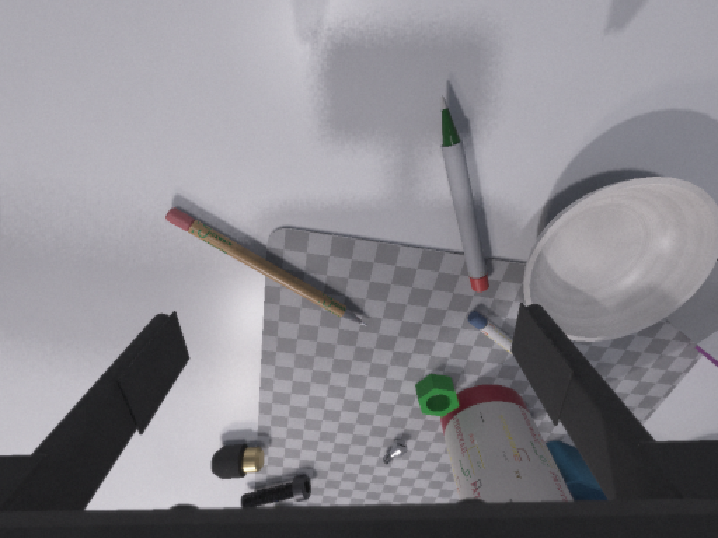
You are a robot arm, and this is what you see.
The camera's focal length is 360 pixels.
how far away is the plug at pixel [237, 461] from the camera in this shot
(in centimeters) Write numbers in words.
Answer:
Twenty-seven centimetres
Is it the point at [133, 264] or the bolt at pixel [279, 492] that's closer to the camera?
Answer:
The point at [133, 264]
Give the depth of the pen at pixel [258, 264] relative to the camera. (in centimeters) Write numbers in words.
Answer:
Twenty centimetres
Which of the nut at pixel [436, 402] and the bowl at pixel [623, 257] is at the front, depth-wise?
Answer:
The bowl
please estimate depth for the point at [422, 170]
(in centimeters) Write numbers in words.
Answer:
Eighteen centimetres
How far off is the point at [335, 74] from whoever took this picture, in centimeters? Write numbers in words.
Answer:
Sixteen centimetres
